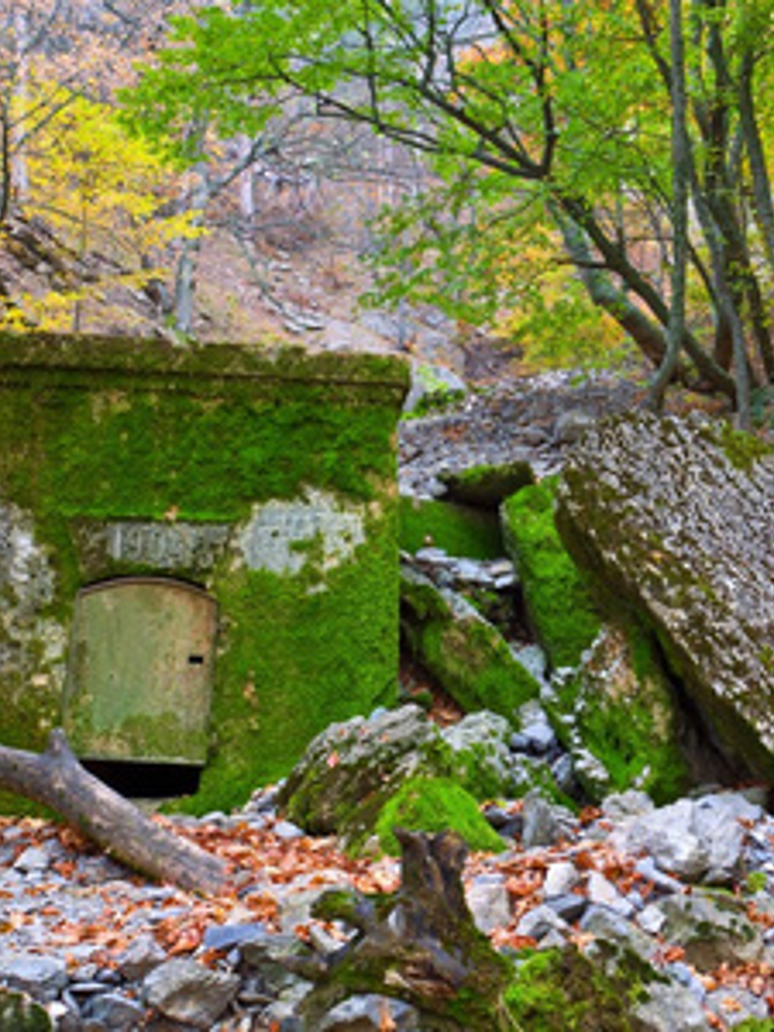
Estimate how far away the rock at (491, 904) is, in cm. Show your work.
Edge pixels: (481, 875), (497, 931)
Physical size ≈ 18.2 cm
Size in the image = √((497 - 481)² + (931 - 875)²) = 58 px
Focal length ≈ 1010 px
Distance from the camera = focal length × physical size / size in the image = 1010 × 18.2 / 58 = 316.9 cm
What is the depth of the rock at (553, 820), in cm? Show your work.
Edge pixels: (521, 824), (578, 824)
Physical size ≈ 23.7 cm
Size in the image = 578 - 521 = 57 px
Distance from the camera = focal length × physical size / size in the image = 1010 × 23.7 / 57 = 419.9 cm
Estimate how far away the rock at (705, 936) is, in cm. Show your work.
Edge pixels: (660, 930), (760, 930)
Physical size ≈ 30.5 cm
Size in the image = 760 - 660 = 100 px
Distance from the camera = focal length × physical size / size in the image = 1010 × 30.5 / 100 = 308.1 cm
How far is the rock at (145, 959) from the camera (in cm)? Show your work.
Edge pixels: (121, 974), (160, 945)
Physical size ≈ 13.7 cm
Size in the image = √((160 - 121)² + (974 - 945)²) = 49 px
Distance from the camera = focal length × physical size / size in the image = 1010 × 13.7 / 49 = 282.4 cm
